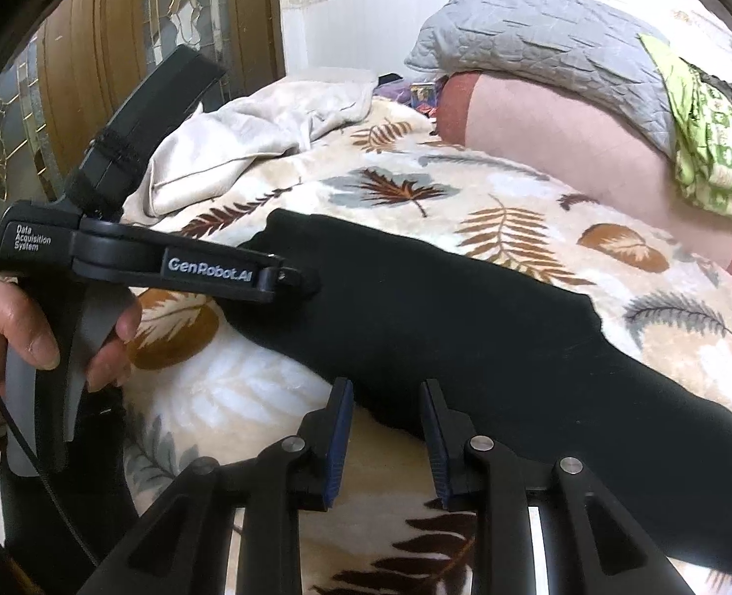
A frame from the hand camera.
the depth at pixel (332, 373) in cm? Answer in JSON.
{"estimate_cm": 18.5}
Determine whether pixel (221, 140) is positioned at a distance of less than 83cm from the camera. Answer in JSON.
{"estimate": true}
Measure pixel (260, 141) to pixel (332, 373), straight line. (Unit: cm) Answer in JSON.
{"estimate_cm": 36.0}
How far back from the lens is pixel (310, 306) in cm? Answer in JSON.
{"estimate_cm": 20.5}
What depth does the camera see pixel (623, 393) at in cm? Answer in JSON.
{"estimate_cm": 13.7}
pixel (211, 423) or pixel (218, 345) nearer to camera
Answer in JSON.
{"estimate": "pixel (211, 423)"}
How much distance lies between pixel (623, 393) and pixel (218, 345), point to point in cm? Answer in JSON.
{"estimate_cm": 29.1}
